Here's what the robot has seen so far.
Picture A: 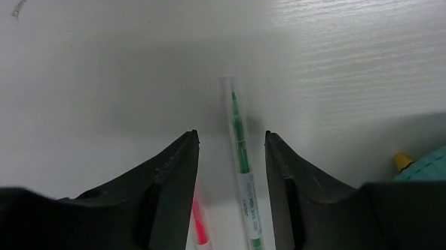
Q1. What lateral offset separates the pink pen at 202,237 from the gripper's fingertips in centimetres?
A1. 2.0 cm to the left.

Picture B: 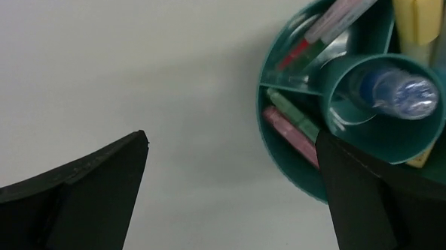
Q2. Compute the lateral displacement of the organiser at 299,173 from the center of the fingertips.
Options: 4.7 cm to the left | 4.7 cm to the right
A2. 4.7 cm to the right

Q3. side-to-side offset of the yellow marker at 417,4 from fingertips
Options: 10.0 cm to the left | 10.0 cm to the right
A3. 10.0 cm to the right

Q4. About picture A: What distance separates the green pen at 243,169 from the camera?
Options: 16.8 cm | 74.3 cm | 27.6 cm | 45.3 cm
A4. 16.8 cm

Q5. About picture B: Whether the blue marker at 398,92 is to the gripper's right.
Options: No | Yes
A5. Yes

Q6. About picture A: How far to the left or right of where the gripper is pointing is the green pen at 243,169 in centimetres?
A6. 0.6 cm to the right.

